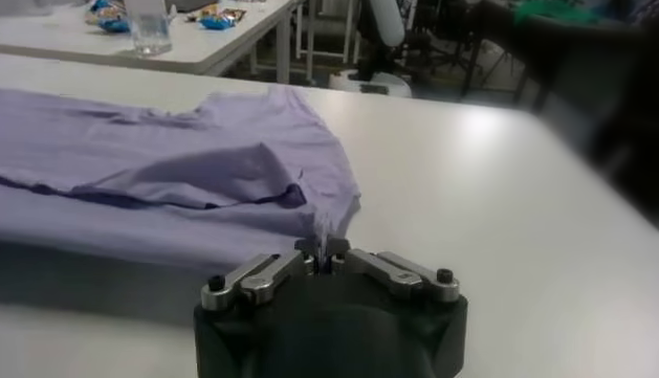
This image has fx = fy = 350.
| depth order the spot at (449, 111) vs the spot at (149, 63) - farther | the spot at (149, 63) |
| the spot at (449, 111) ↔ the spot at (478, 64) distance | 3564 millimeters |
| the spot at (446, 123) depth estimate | 503 millimeters |
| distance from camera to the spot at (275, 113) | 459 millimeters |
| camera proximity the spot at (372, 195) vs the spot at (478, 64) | the spot at (372, 195) |
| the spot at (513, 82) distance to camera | 3414 millimeters |
